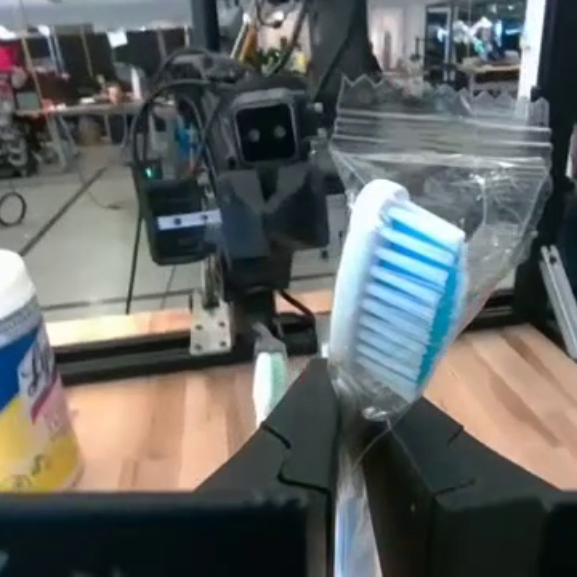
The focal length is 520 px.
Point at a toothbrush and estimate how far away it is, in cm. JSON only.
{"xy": [401, 274], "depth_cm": 7.8}
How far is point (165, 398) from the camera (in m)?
0.664
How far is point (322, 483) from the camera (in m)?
0.061
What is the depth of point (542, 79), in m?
0.588
